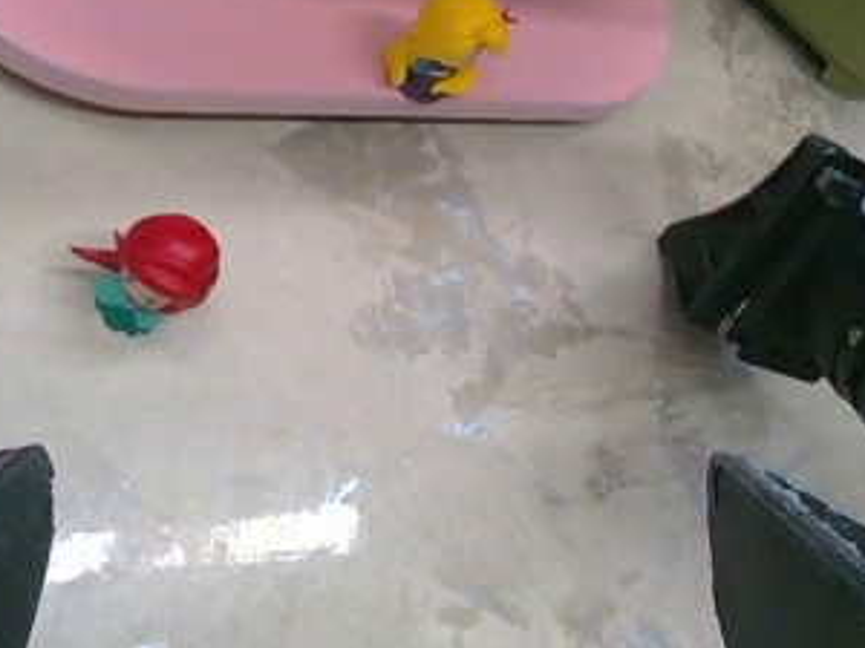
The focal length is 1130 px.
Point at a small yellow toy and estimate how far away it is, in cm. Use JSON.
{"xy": [459, 27], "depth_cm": 44.8}
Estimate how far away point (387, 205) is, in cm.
49.2
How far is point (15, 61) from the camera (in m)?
0.403
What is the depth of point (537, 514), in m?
0.465
